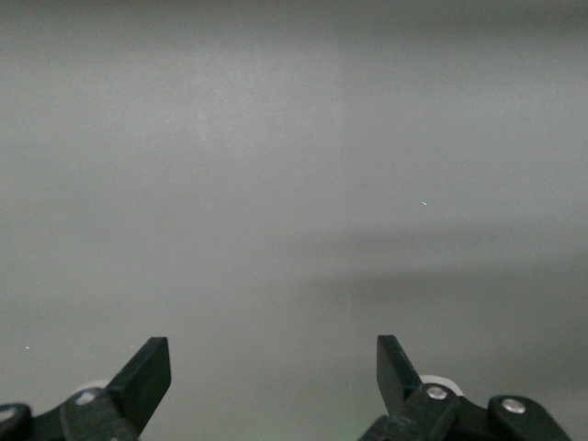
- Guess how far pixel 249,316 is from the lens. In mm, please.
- Approximately 600 mm.
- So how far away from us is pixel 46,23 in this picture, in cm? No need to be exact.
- 52 cm or so.
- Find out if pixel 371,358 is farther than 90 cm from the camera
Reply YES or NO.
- NO
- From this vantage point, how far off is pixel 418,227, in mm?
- I'd estimate 565 mm.
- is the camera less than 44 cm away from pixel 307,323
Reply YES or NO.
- NO
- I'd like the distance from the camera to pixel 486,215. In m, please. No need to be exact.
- Pixel 486,215 sits about 0.56 m away.
